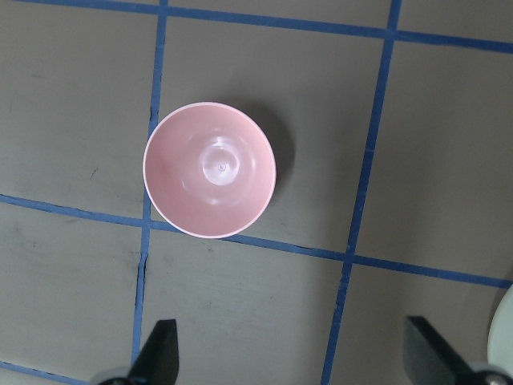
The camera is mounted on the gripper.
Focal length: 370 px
The lateral and vertical move bringing the gripper in line with the pink bowl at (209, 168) is 7 centimeters to the left and 6 centimeters up.
Only counting the approach direction, the pink bowl is forward of the fingertip plane by 26 centimeters.
